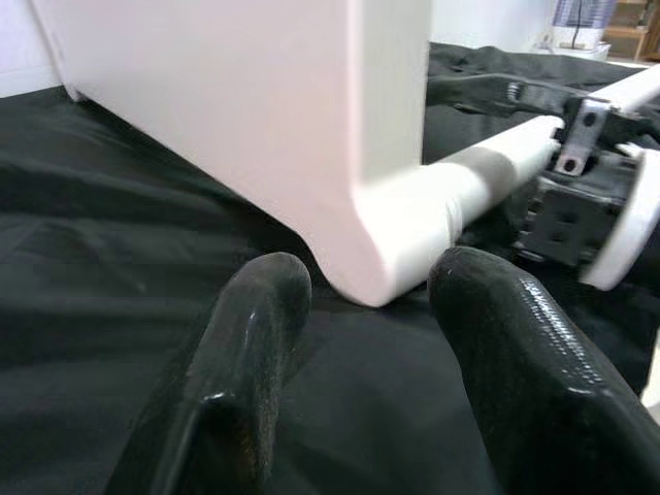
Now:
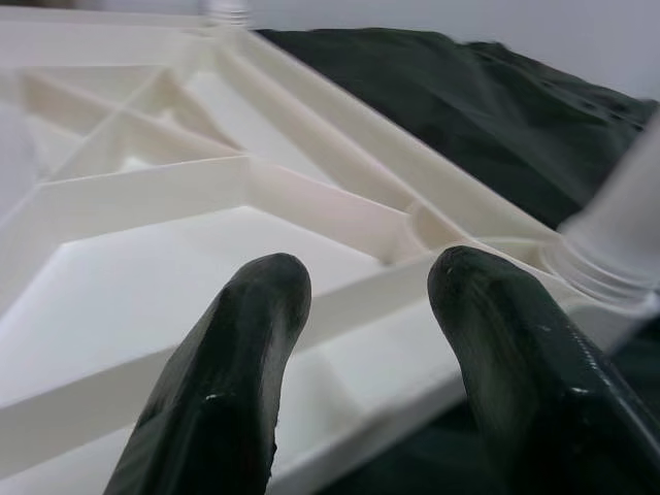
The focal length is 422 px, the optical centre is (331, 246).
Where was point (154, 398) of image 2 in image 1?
on the gripper
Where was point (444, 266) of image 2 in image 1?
on the gripper
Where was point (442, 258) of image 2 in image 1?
on the gripper
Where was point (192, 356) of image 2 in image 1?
on the gripper
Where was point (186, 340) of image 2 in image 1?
on the gripper
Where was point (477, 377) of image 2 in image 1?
on the gripper
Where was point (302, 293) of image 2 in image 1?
on the gripper
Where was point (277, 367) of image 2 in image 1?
on the gripper
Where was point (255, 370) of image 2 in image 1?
on the gripper
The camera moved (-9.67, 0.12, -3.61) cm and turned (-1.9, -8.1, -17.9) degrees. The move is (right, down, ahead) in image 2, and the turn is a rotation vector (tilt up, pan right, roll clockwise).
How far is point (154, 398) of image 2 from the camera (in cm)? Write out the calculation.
Match in image 1: it moves with the camera, so can't triangulate
Depth ≈ 6.3 cm
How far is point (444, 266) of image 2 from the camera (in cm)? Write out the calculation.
Match in image 1: it moves with the camera, so can't triangulate
Depth ≈ 9.5 cm
